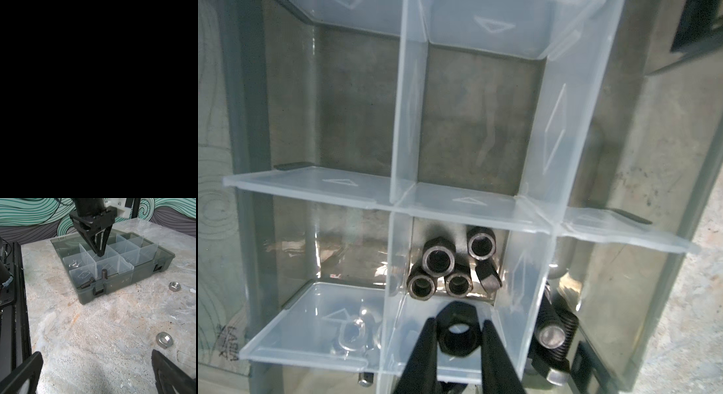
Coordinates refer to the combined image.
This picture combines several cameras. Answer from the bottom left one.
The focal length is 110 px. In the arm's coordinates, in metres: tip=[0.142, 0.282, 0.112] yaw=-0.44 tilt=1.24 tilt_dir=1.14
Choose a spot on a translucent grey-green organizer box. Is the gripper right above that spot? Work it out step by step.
Translucent grey-green organizer box: pixel (121, 283)
Going straight down, the gripper lands at: (96, 380)
Offset right in the image ≈ 0.067 m
Offset up in the image ≈ 0.187 m
Image right, in the arm's axes = (cos(yaw), sin(yaw)) = (cos(-0.44), sin(-0.44)) = (0.905, -0.426)
Image up, in the arm's axes = (-sin(yaw), cos(yaw)) = (0.426, 0.905)
Move = offset right * image right + offset up * image up = 0.067 * (0.905, -0.426) + 0.187 * (0.426, 0.905) = (0.140, 0.141) m
Target = tip + move = (0.142, 0.282) + (0.140, 0.141) = (0.282, 0.423) m
Distance to move = sqrt(0.140^2 + 0.141^2) = 0.199 m
Lined up (within 0.02 m)? 0.199 >= 0.02, so no
